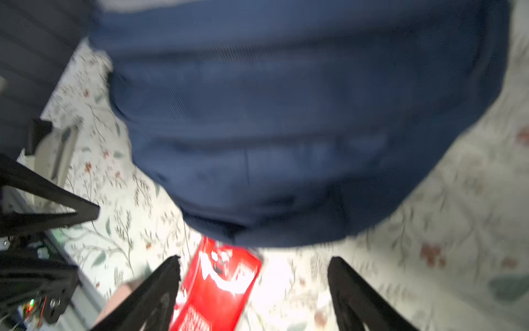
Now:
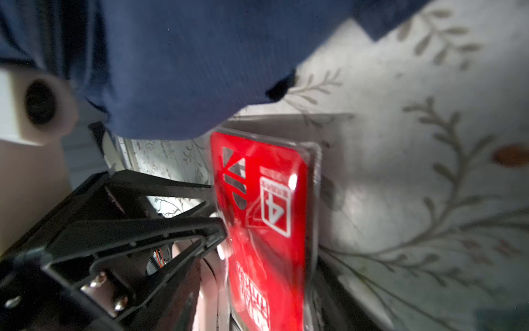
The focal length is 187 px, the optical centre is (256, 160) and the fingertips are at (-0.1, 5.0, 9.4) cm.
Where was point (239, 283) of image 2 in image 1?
[185, 322]
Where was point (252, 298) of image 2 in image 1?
[196, 328]
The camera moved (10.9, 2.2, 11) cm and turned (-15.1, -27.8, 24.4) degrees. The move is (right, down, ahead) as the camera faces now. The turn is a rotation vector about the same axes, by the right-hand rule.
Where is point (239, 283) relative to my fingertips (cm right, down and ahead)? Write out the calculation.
In image 1: (185, 322)
Lens distortion: small
Without the rotation = (185, 322) rotated by (15.1, 27.8, -24.4) degrees = (333, 247)
Shift in x = 333 - 239 = 94 px
Pixels from centre = 333 - 256 = 77 px
Depth = (focal length * move right - pixels from centre * move ahead) / shift = (187 * 10.9 - 77 * 11) / 94 = (2038.3 - 847) / 94 = 1191.3 / 94 = 12.7 cm
Right of the camera: about -1.1 cm
Down from the camera: about 7.8 cm
Offset = (right, down, depth) - fingertips = (-1.1, 7.8, 12.7) - (-0.1, 5.0, 9.4) = (-1.0, 2.8, 3.3) cm
Between the fingers? no
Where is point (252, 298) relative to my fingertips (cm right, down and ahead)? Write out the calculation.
In image 1: (196, 328)
Lens distortion: small
Without the rotation = (196, 328) rotated by (15.1, 27.8, -24.4) degrees = (345, 251)
Shift in x = 345 - 252 = 93 px
Pixels from centre = 345 - 256 = 89 px
Depth = (focal length * move right - pixels from centre * move ahead) / shift = (187 * 10.9 - 89 * 11) / 93 = (2038.3 - 979) / 93 = 1059.3 / 93 = 11.4 cm
Right of the camera: about -0.2 cm
Down from the camera: about 7.9 cm
Offset = (right, down, depth) - fingertips = (-0.2, 7.9, 11.4) - (-0.1, 5.0, 9.4) = (-0.1, 2.9, 2.0) cm
Between the fingers? no
